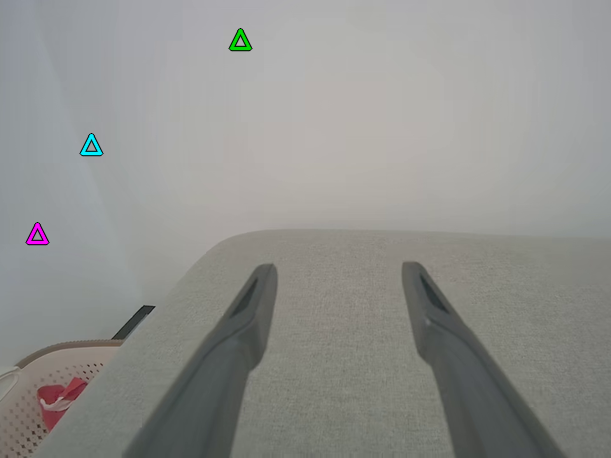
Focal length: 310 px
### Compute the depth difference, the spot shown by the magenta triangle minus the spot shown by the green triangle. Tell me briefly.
Approximately 4.9 in.

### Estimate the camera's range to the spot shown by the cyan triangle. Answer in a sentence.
The spot shown by the cyan triangle sits about 22.6 in away.

